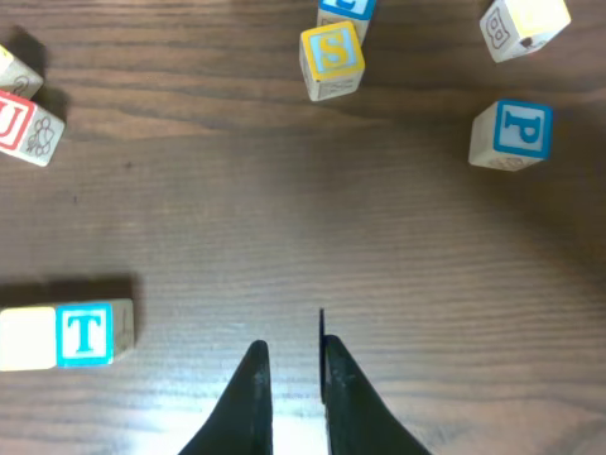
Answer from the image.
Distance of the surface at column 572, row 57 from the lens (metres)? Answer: Approximately 0.26 metres.
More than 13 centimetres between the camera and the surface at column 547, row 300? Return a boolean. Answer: True
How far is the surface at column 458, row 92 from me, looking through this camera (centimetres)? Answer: Approximately 26 centimetres.
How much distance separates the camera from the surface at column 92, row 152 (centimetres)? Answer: Approximately 24 centimetres.
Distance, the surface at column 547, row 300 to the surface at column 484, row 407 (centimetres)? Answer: Approximately 7 centimetres.
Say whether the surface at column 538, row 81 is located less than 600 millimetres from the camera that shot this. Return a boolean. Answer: True
